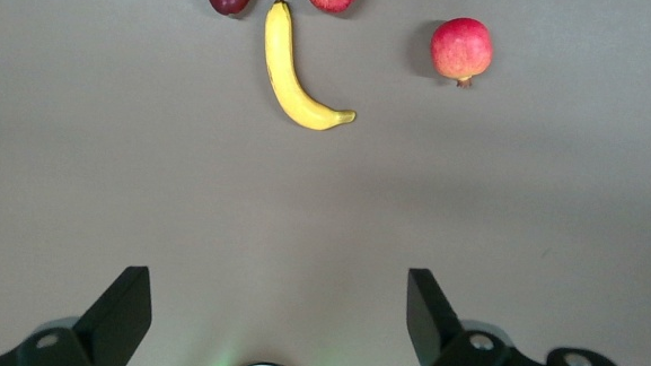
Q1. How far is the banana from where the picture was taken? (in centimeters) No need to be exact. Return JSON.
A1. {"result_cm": 60}

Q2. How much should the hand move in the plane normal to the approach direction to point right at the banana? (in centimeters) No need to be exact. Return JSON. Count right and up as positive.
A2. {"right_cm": 2, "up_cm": 4}

